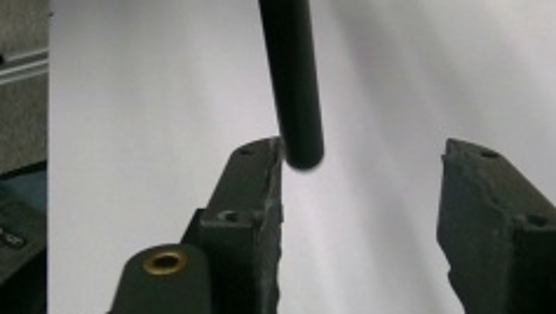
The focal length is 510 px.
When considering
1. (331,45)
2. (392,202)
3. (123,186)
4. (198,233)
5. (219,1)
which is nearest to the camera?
(198,233)

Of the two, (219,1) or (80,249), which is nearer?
(80,249)

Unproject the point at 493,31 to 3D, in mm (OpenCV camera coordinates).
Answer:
(98, -57, 223)

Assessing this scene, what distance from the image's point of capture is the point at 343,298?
0.568 ft

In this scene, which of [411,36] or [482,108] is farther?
[411,36]

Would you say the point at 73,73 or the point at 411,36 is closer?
the point at 411,36

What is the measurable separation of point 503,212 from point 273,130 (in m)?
0.147

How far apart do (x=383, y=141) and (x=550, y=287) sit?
0.441ft

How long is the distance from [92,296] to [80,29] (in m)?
0.146

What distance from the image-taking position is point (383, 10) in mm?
241

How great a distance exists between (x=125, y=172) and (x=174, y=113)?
0.110 feet

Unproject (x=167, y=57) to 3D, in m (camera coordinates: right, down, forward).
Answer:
(-0.053, -0.048, 0.248)

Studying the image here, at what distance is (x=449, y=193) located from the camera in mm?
94

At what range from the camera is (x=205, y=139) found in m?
0.218

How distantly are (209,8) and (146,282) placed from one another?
21.8 cm

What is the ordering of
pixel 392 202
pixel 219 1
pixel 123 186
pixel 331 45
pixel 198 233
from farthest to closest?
pixel 219 1 > pixel 331 45 > pixel 123 186 > pixel 392 202 > pixel 198 233

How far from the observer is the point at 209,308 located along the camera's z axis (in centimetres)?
6.2

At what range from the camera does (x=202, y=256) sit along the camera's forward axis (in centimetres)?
7.0

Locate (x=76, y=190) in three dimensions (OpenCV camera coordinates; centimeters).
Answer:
(-8.2, 1.4, 21.5)

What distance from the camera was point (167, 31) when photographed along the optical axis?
25.8cm

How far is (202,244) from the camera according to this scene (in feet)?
0.241

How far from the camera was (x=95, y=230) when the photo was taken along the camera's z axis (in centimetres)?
20.4

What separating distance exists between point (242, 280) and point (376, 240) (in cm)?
11.6
